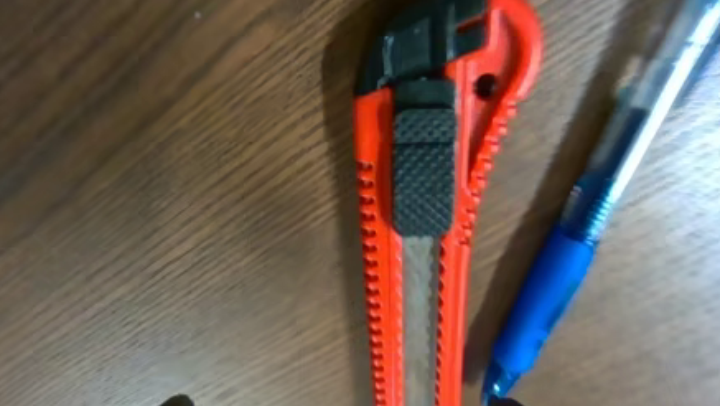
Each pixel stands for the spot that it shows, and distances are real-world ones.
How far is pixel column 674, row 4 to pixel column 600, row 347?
Approximately 89 mm.
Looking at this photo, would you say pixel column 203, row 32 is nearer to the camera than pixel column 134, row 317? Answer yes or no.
yes
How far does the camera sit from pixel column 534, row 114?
Looks like 121 mm.
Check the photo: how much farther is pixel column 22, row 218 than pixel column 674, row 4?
Pixel column 22, row 218 is farther by 21 mm.
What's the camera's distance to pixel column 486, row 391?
Pixel column 486, row 391 sits about 152 mm away.
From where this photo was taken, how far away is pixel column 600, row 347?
Somewhere near 149 mm.
